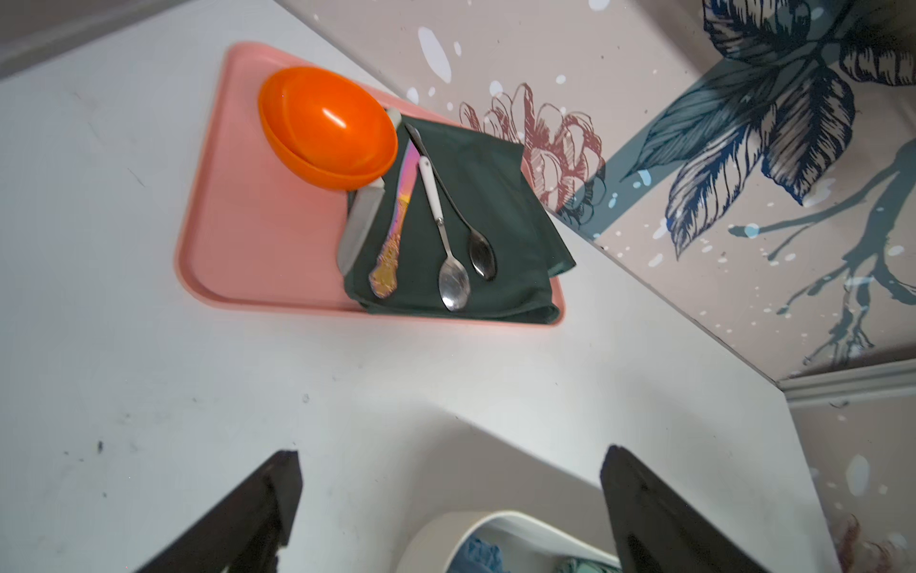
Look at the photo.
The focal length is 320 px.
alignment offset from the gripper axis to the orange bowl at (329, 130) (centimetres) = left 11; up 7
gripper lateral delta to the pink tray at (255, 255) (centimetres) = left 15
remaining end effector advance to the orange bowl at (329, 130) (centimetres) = 26
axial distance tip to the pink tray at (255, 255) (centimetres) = 17
